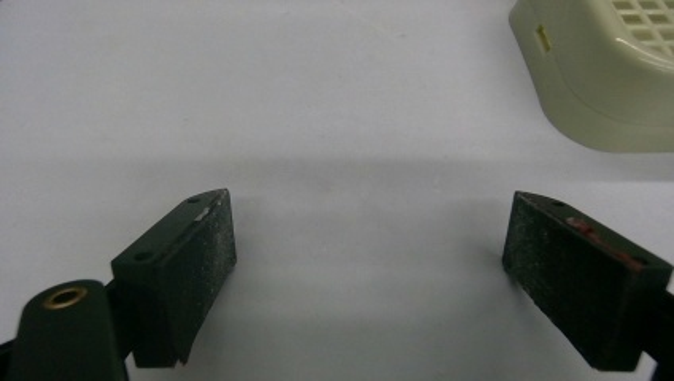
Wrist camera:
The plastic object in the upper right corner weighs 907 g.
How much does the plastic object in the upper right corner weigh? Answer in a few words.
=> 907 g
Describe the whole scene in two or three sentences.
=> Two dark gripper fingers reach in from the lower left and lower right over a plain, pale grey-white surface. A rounded, pale beige-green plastic object with a grid of openings is partly visible in the upper right corner. Nothing is held between the fingers.
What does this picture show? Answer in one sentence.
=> It shows an open, dark two-fingered gripper above a pale surface, with part of a beige-green plastic object at the upper right.
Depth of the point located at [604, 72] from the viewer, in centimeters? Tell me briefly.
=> The camera depth at the point located at [604, 72] is 10.3cm.
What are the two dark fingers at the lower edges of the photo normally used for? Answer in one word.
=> Gripping
